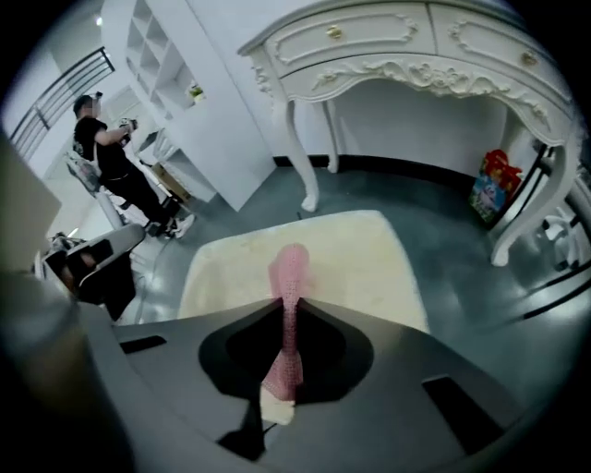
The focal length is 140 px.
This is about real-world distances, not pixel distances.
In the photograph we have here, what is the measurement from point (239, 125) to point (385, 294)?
3.840 ft

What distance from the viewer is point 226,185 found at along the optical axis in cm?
90.1

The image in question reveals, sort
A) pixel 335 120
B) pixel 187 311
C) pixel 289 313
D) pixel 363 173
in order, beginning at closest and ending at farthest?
pixel 289 313
pixel 187 311
pixel 335 120
pixel 363 173

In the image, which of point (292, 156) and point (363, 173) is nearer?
point (292, 156)

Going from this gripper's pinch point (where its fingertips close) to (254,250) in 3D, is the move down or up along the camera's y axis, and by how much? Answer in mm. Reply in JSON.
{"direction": "up", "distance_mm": 23}

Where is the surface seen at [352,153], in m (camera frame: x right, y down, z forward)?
(0.371, -0.479, 0.784)

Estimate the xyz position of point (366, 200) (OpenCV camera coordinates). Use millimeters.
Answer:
(385, -150, 685)

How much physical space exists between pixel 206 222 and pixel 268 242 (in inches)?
48.13

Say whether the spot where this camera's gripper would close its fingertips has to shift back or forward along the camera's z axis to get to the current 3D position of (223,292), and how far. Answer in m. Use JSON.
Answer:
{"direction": "forward", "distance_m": 0.056}

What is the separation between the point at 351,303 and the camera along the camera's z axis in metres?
0.111

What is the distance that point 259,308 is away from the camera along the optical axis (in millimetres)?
86

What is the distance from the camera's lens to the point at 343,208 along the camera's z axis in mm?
712

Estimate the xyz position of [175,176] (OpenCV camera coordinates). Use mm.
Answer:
(-1233, -544, 1141)

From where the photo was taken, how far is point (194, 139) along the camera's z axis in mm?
631

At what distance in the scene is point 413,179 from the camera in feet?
2.114

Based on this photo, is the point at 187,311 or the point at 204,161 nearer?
the point at 187,311

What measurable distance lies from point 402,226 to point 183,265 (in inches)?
58.44

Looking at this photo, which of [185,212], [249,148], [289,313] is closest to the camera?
[289,313]

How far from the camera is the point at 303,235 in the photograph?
173 mm

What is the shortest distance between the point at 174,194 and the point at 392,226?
2.413 metres

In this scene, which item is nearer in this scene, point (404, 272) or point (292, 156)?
point (404, 272)

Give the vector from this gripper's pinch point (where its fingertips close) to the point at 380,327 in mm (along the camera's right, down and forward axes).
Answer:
(54, 0, -48)

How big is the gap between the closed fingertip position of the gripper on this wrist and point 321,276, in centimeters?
4.6

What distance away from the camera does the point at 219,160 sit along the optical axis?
80.2 centimetres

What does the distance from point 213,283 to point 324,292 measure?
0.509ft

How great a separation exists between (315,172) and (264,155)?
1.532 ft

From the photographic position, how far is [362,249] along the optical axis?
136 millimetres
